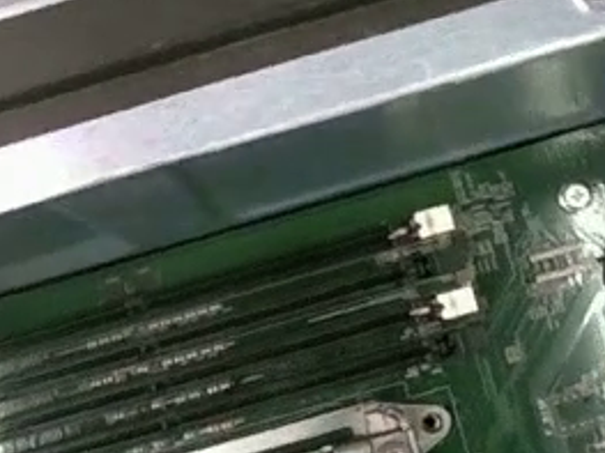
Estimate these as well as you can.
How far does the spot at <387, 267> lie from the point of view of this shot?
Roughly 237 mm from the viewpoint.

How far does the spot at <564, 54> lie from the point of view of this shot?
Roughly 96 mm from the viewpoint.

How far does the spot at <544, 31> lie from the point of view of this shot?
Roughly 93 mm from the viewpoint.

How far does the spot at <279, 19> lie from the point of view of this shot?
Roughly 92 mm from the viewpoint.

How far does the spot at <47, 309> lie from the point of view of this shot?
Roughly 237 mm from the viewpoint.

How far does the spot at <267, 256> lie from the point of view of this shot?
Roughly 239 mm from the viewpoint.

